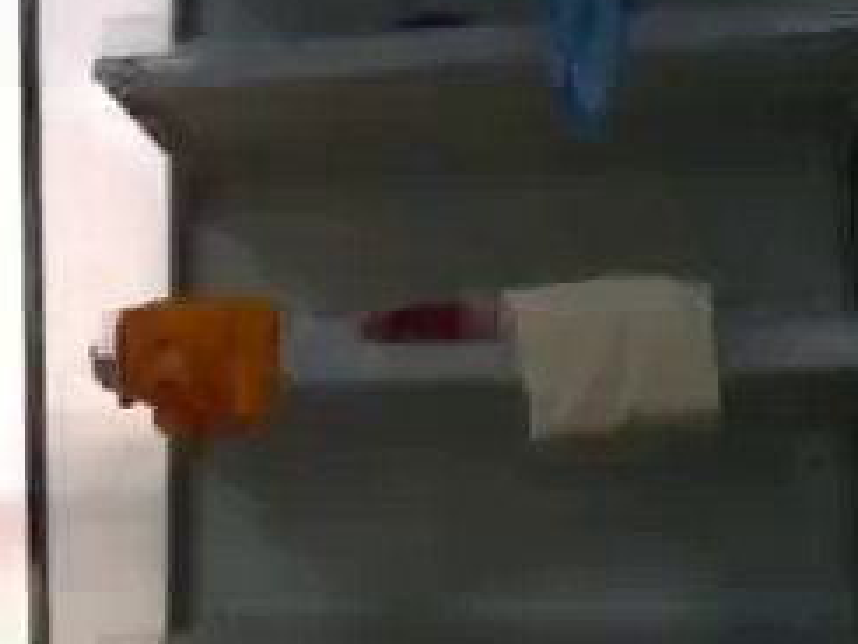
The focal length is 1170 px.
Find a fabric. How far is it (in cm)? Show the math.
Position in the image: (614, 344)
Edge pixels: (518, 365), (716, 343)
Apparent size = sqrt((716 - 518)**2 + (365 - 343)**2) = 199 px
True size ~ 19.6 cm
Distance = focal length * true size / apparent size = 1170 * 19.6 / 199 = 115.2 cm
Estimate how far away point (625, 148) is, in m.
1.543
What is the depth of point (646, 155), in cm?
154.1
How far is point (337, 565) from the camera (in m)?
1.625
